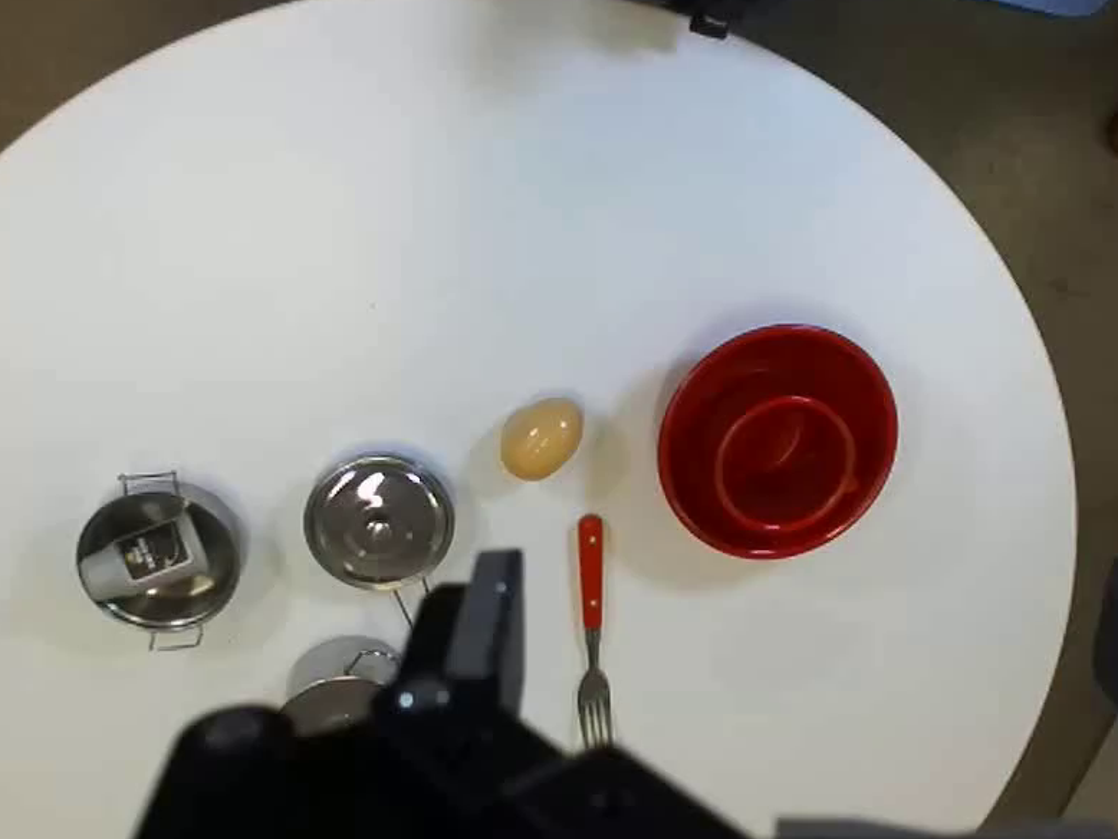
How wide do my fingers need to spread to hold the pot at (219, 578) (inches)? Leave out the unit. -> 3.9
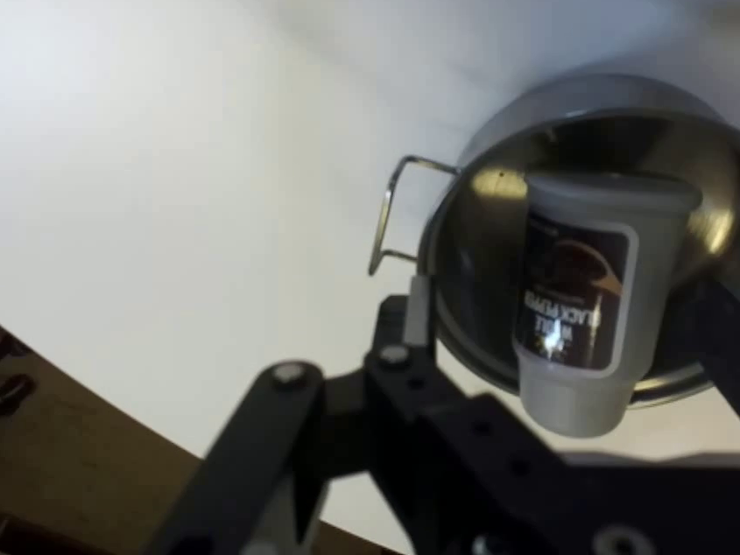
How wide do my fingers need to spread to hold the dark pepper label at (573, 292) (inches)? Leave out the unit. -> 1.0
